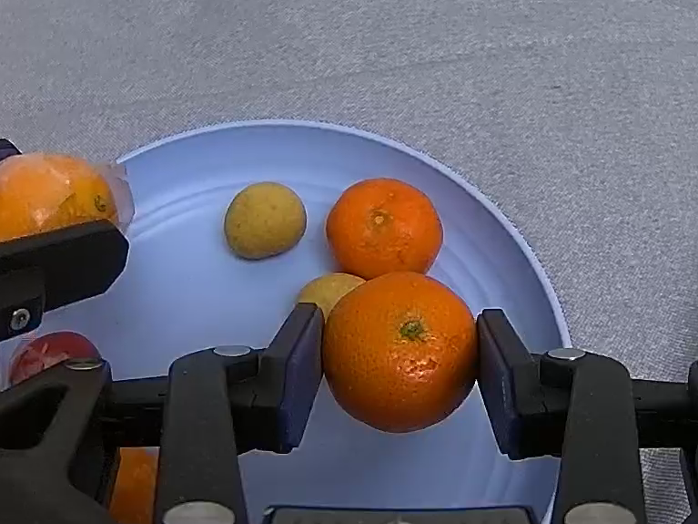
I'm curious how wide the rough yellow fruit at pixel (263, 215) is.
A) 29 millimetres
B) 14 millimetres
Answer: A
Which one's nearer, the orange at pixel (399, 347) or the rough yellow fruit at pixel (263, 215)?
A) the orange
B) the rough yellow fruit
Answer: A
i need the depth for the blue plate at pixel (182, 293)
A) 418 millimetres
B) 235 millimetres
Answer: B
